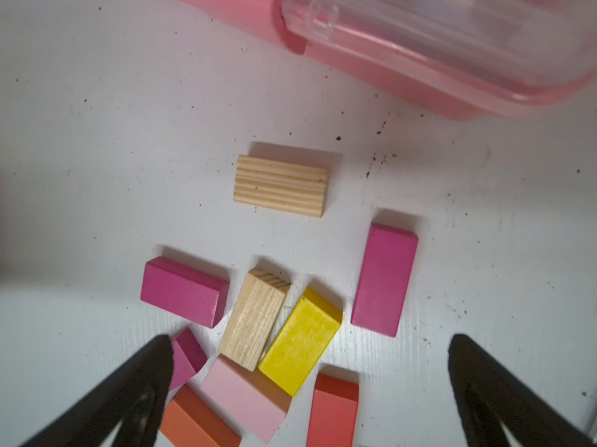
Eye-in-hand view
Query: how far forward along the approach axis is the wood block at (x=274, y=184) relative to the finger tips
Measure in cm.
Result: Approximately 10.1cm.
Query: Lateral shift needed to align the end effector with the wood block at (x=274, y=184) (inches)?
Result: Approximately 0.8in to the left.
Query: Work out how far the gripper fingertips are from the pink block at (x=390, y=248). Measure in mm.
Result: 93mm, roughly.
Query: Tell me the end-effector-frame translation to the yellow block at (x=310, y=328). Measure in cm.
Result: Go 0.2cm to the right, 6.6cm down and 6.5cm forward.
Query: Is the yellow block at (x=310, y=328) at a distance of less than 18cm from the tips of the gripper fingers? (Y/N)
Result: Y.
